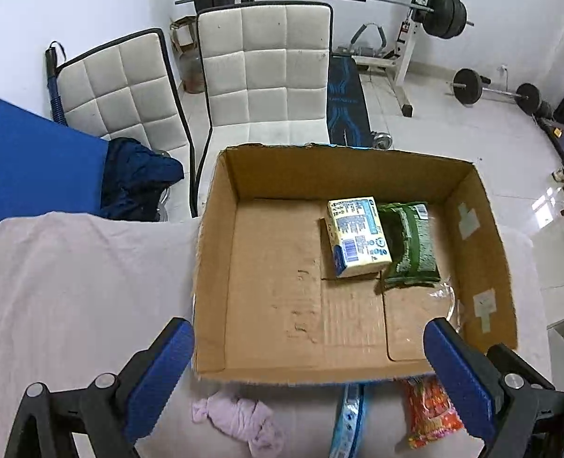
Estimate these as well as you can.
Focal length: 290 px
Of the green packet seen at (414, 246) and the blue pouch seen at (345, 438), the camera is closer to the blue pouch.
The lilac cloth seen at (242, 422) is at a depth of 27.5 centimeters.
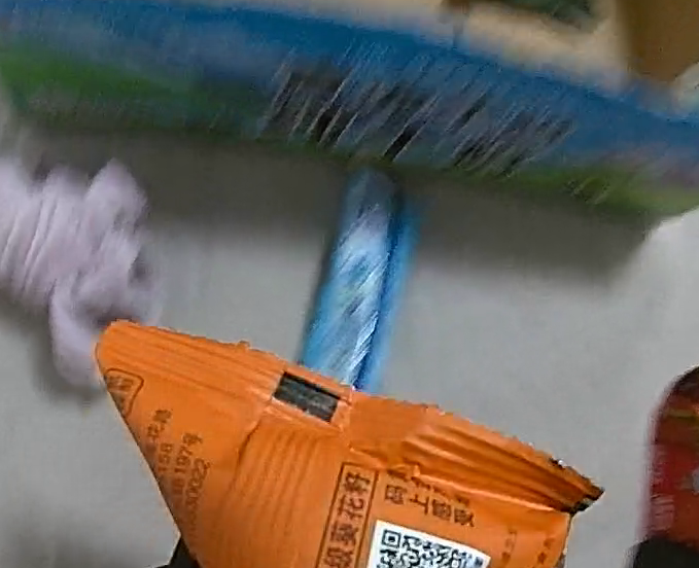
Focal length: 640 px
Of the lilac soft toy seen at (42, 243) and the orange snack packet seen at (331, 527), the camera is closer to the orange snack packet.
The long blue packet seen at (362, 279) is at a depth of 24.5 centimeters.
